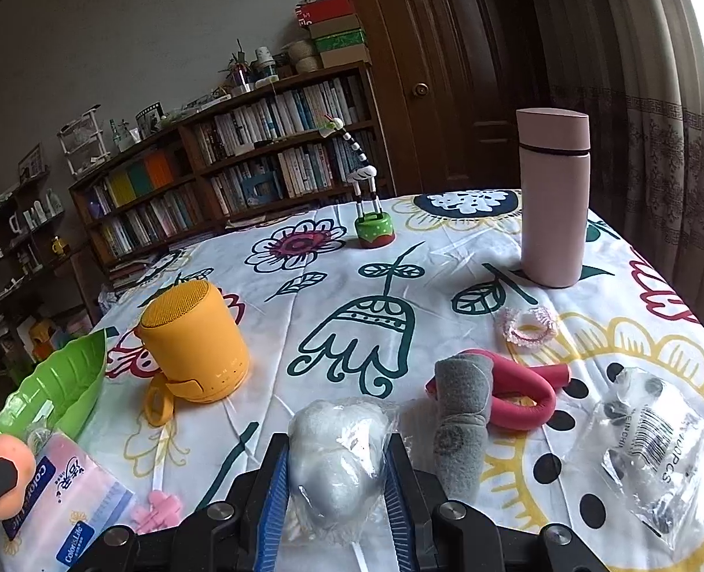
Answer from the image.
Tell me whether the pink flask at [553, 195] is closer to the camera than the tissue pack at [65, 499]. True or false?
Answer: false
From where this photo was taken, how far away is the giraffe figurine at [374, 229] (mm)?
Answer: Depth: 422 mm.
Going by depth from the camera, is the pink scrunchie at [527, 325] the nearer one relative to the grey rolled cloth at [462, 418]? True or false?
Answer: false
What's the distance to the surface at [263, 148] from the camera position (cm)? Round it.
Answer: 141 cm or so.
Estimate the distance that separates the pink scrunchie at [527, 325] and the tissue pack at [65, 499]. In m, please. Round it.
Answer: I get 0.35 m.
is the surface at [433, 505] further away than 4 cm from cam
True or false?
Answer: true
